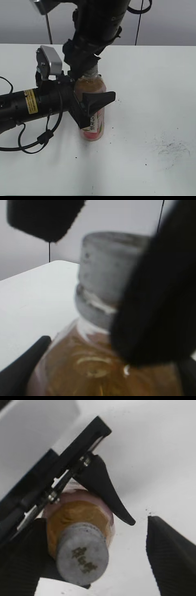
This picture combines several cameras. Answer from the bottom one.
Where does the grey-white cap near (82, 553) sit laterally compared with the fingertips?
Left 0.8 cm
